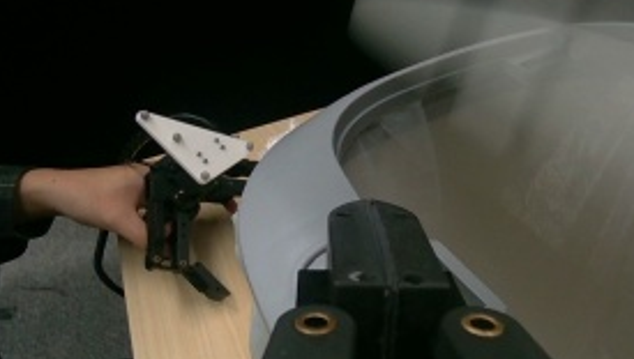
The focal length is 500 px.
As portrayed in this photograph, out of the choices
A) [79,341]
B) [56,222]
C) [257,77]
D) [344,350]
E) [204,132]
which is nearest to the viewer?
[344,350]

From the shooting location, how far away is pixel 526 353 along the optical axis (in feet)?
0.203

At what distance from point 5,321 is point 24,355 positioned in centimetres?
14.3

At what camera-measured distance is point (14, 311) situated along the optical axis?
4.361 feet

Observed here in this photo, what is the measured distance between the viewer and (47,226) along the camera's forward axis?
1.518ft

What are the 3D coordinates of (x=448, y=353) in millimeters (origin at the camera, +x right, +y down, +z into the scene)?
(18, 23, 66)

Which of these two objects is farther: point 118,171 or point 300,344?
point 118,171

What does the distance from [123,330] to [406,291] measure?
4.364ft

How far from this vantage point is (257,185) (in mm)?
147

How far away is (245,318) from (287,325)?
1.176 feet

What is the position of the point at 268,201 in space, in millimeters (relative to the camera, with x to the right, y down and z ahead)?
(-13, 6, 138)

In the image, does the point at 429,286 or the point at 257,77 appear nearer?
the point at 429,286

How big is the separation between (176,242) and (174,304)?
0.058 meters

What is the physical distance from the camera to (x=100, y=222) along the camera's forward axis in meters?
0.428

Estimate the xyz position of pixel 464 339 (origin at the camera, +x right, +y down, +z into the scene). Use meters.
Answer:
(0.019, 0.021, 0.065)

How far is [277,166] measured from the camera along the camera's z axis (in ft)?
0.494

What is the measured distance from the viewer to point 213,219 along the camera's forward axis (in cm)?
51.0

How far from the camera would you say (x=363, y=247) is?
8.9 centimetres

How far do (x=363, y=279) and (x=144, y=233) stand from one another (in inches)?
15.04

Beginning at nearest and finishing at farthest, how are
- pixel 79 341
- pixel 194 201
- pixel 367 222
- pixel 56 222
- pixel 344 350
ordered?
pixel 344 350, pixel 367 222, pixel 194 201, pixel 79 341, pixel 56 222

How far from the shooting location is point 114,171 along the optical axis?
436 mm

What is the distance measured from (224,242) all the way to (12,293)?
1202 millimetres

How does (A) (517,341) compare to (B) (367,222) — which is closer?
(A) (517,341)
